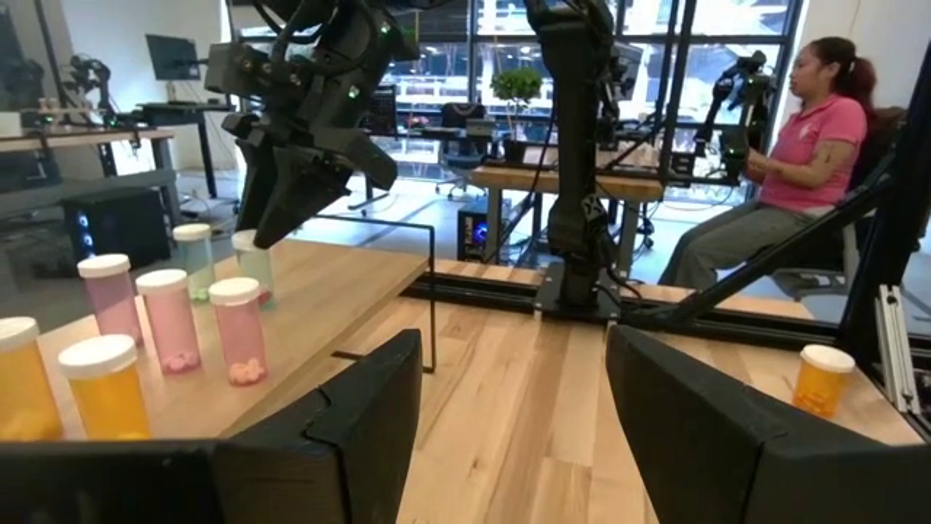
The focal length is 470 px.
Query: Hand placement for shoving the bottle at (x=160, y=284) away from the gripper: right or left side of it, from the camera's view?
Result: right
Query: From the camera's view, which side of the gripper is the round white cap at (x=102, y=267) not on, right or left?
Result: right
